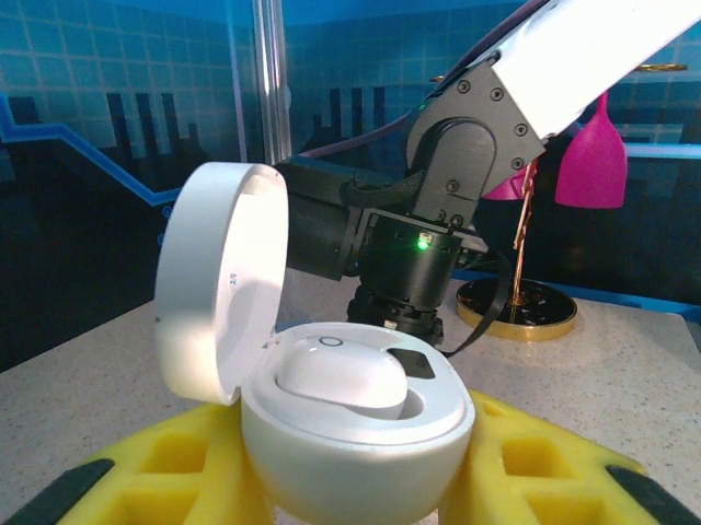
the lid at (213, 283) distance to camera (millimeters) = 56
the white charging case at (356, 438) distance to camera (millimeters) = 55
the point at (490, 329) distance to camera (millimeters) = 527
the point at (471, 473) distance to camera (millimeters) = 60
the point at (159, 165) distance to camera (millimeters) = 630
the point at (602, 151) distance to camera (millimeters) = 519
